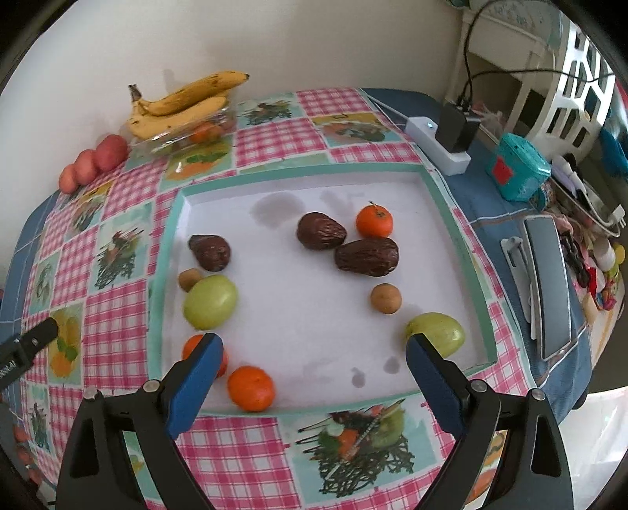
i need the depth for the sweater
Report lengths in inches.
The camera can't see the sweater from here.
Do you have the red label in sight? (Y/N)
Y
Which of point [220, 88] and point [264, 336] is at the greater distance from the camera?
point [220, 88]
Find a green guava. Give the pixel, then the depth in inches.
[438, 333], 6.2 inches
